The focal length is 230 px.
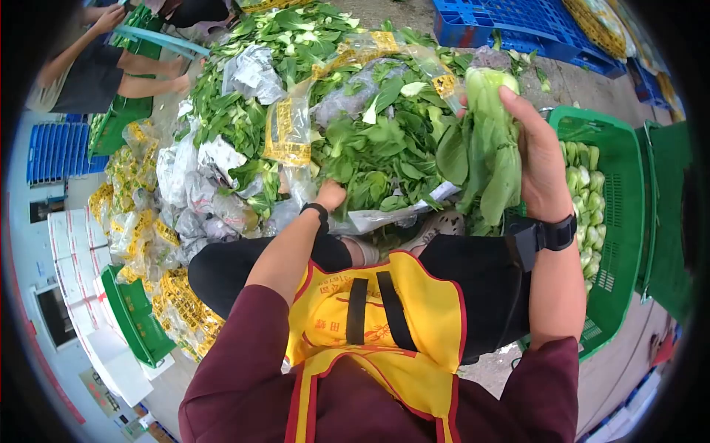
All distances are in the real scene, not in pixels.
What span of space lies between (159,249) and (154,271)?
0.11m

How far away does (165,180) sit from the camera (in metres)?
0.74

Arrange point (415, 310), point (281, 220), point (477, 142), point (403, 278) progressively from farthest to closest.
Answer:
1. point (281, 220)
2. point (403, 278)
3. point (415, 310)
4. point (477, 142)

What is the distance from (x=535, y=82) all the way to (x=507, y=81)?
84.6cm

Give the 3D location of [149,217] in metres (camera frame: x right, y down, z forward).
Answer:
(-0.939, -0.015, 0.749)

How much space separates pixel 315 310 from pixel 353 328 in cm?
7.7

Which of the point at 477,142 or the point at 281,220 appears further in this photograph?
the point at 281,220

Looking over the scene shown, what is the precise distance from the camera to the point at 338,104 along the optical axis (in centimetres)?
53.9

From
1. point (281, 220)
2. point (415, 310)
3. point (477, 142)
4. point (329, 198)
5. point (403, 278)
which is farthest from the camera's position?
point (281, 220)

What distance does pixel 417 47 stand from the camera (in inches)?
18.35

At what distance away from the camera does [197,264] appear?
16.06 inches

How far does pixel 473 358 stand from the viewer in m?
0.40

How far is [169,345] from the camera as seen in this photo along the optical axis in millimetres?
866

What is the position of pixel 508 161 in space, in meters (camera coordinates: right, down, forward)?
(0.134, -0.051, 0.158)

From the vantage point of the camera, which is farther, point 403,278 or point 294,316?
point 403,278

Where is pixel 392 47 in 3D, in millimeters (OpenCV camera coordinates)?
(110, -473, 482)

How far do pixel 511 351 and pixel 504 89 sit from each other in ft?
3.49

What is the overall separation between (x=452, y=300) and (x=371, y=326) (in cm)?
14.8

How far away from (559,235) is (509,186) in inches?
3.52

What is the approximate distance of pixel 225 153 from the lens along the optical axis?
0.67 m

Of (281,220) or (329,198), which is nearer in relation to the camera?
(329,198)

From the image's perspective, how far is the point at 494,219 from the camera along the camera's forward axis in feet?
0.63

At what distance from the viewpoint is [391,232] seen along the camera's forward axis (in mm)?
715
